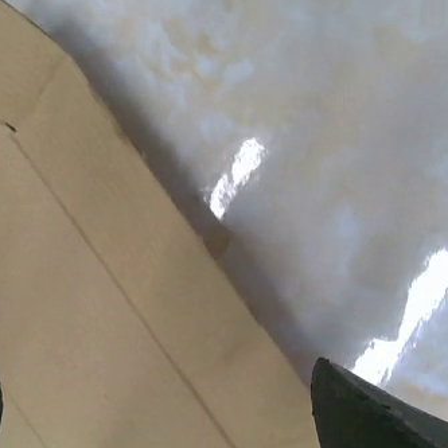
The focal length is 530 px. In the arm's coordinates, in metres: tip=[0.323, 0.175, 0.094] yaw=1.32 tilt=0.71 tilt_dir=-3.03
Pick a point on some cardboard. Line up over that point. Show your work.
Cardboard: pixel (58, 268)
Spot straight below the gripper: (215, 312)
Gap right in the image ≈ -0.074 m
Gap up in the image ≈ 0.015 m
Image right, in the arm's axes = (cos(yaw), sin(yaw)) = (cos(1.32), sin(1.32)) = (0.248, 0.969)
Image up, in the arm's axes = (-sin(yaw), cos(yaw)) = (-0.969, 0.248)
Move = gap right × image right + gap up × image up = -0.074 × (0.248, 0.969) + 0.015 × (-0.969, 0.248) = (-0.033, -0.068) m
Target = tip + move = (0.323, 0.175) + (-0.033, -0.068) = (0.290, 0.107) m
Distance to move = √((-0.033)² + (-0.068)²) = 0.076 m
Lined up before moving (within 0.02 m)? 0.076 ≥ 0.02, so no
